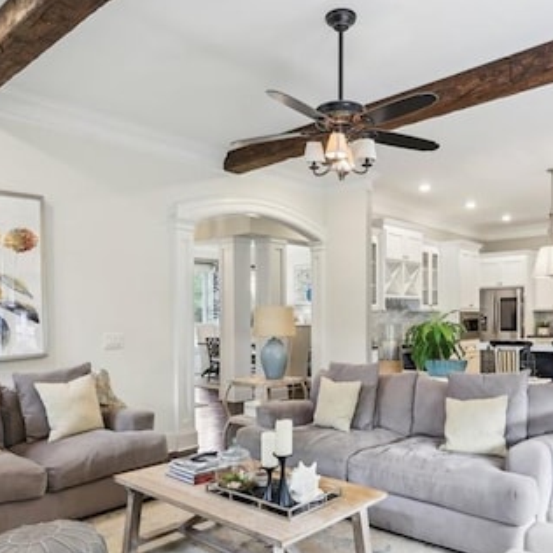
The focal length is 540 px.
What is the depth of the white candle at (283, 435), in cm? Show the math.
Edges: (283, 419), (283, 457)
True size ≈ 17.5 cm
Size in pixels = 457 - 419 = 38 px
Depth = focal length * true size / size in pixels = 540 * 17.5 / 38 = 248.7 cm
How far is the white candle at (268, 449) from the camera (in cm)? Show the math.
Edges: (266, 430), (269, 468)
True size ≈ 18.2 cm
Size in pixels = sqrt((269 - 266)^2 + (468 - 430)^2) = 38 px
Depth = focal length * true size / size in pixels = 540 * 18.2 / 38 = 258.6 cm
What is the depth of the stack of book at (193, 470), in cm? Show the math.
Edges: (166, 474), (219, 464)
True size ≈ 29.7 cm
Size in pixels = sqrt((219 - 166)^2 + (474 - 464)^2) = 54 px
Depth = focal length * true size / size in pixels = 540 * 29.7 / 54 = 297.0 cm
